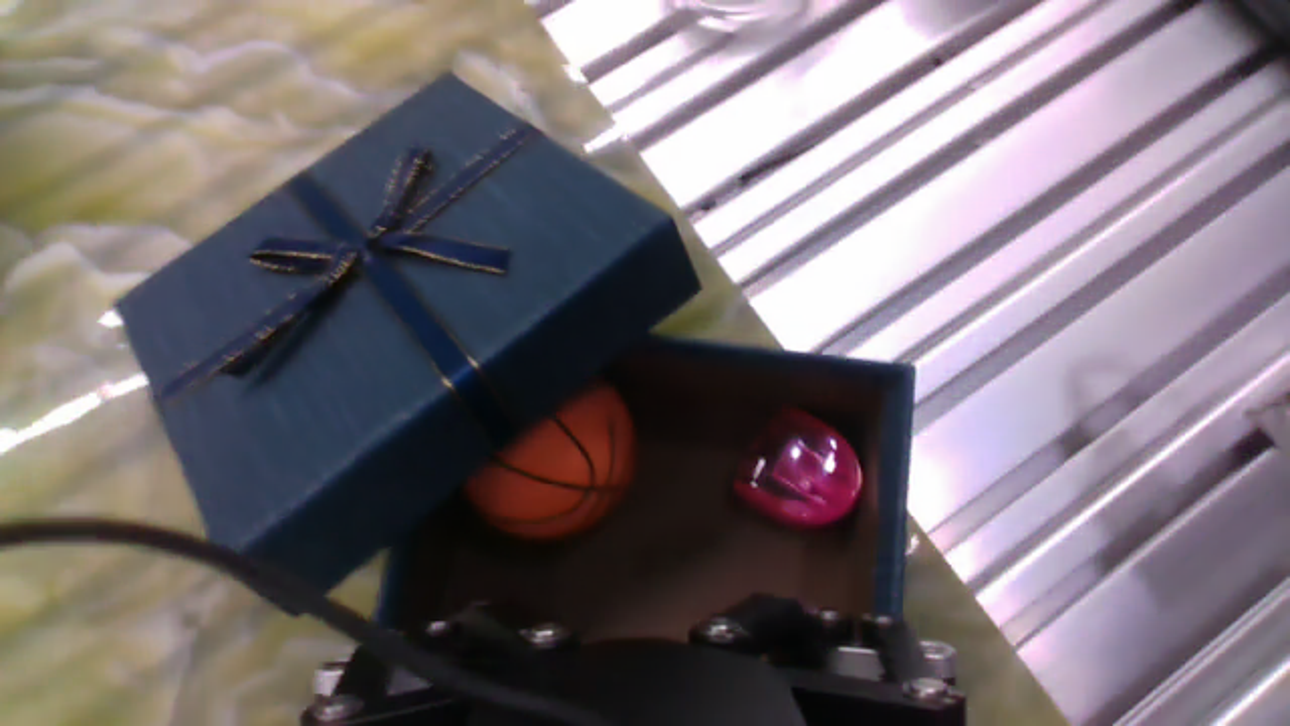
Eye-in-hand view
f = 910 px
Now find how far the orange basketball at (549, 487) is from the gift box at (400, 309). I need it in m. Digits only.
0.070
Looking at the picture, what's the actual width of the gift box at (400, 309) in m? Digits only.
0.146
